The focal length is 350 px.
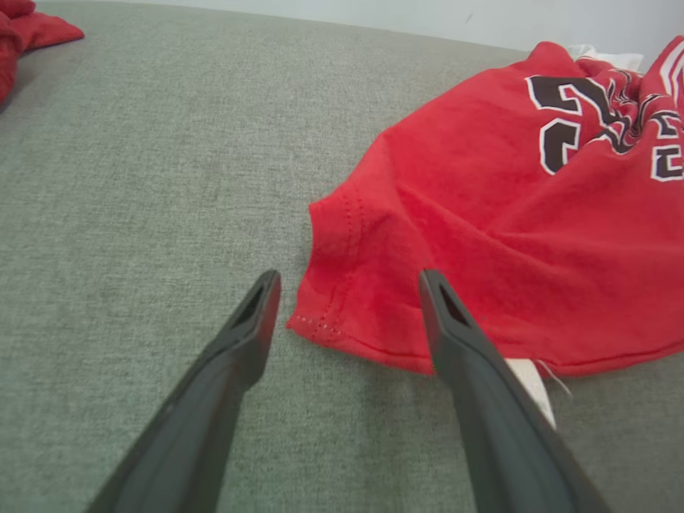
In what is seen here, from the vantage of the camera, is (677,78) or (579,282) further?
(677,78)

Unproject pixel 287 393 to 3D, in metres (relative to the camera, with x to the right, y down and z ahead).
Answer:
(-0.017, 0.043, 0.110)

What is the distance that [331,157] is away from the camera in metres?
0.170

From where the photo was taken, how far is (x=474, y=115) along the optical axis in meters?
0.188

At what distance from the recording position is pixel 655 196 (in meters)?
0.180

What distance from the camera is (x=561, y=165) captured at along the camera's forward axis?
19.2 centimetres

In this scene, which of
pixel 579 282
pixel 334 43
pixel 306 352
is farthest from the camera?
pixel 334 43

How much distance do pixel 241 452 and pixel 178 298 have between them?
55mm

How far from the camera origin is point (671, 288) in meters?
0.142

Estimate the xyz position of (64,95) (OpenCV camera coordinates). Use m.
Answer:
(-0.148, -0.086, 0.176)

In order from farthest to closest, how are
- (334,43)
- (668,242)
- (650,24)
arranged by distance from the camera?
(650,24) > (334,43) > (668,242)

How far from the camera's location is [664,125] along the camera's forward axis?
0.191 metres

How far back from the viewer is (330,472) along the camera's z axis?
0.331ft

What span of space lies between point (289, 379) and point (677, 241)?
20.2cm

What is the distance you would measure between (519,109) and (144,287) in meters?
0.208

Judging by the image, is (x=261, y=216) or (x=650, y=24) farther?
(x=650, y=24)

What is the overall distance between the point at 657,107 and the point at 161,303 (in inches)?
11.88

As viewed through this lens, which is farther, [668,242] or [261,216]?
[668,242]

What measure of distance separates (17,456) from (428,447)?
117 millimetres

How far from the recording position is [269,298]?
0.094 m

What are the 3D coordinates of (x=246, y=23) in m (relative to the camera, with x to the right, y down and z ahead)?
(-0.079, -0.190, 0.274)

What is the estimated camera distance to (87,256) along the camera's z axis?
12.5 centimetres

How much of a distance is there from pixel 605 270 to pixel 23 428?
210 mm
